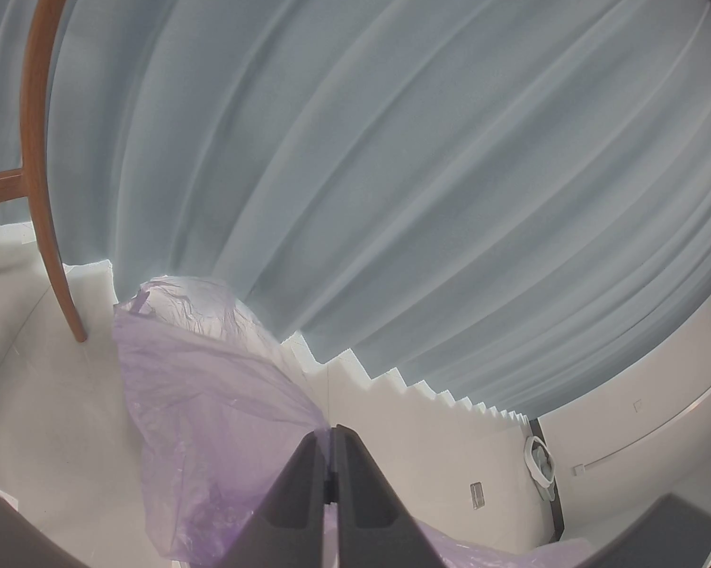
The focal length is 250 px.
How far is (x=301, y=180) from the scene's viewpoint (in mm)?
366

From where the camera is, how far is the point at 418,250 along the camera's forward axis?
1.585 feet

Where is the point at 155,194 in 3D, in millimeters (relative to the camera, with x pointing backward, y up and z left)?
(-294, 146, 303)

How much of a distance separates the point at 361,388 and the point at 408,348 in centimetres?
22.0

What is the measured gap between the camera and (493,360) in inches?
33.09

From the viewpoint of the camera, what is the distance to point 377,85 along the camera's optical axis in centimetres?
28.9

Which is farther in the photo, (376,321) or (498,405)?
(498,405)

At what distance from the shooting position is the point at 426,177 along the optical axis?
33.8 cm

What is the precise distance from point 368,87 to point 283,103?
0.382 feet

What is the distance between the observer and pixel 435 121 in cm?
31.5

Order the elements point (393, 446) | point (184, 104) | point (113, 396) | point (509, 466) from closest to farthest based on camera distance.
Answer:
1. point (184, 104)
2. point (113, 396)
3. point (393, 446)
4. point (509, 466)

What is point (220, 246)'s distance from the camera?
397mm

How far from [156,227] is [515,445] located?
2.085 m

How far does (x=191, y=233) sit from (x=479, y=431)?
1.471 meters

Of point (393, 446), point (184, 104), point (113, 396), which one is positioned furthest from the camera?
point (393, 446)

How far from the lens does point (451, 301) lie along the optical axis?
61.1 cm

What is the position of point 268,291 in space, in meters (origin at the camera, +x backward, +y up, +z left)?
(-0.523, -0.014, 0.192)

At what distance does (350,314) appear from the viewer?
0.581m

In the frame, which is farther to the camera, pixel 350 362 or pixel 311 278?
pixel 350 362

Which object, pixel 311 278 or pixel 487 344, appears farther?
pixel 487 344

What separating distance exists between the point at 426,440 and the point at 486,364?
0.364 metres

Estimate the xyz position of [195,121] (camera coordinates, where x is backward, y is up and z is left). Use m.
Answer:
(-0.262, 0.231, 0.212)
